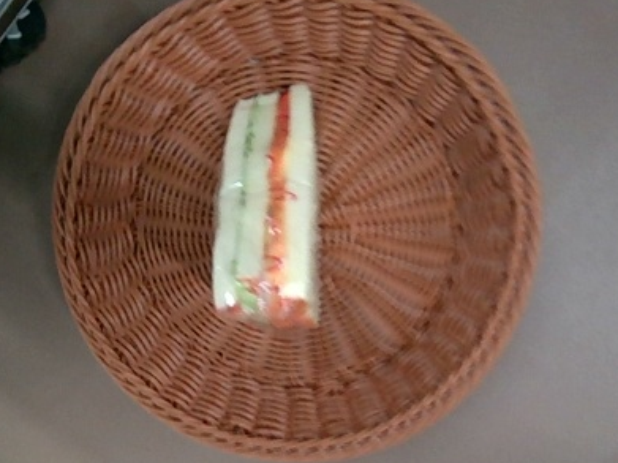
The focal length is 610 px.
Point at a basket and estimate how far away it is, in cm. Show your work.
Pixel: (443, 165)
Edges: (55, 182), (535, 250)
Apparent span = sqrt((535 - 55)**2 + (250 - 182)**2) = 485 px
True span ~ 29.1 cm
Distance = focal length * true span / apparent span = 610 * 29.1 / 485 = 36.6 cm
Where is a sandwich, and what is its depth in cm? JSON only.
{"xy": [271, 206], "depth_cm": 32.7}
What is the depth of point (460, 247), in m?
0.40
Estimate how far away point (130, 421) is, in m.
0.47
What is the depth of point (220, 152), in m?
0.40
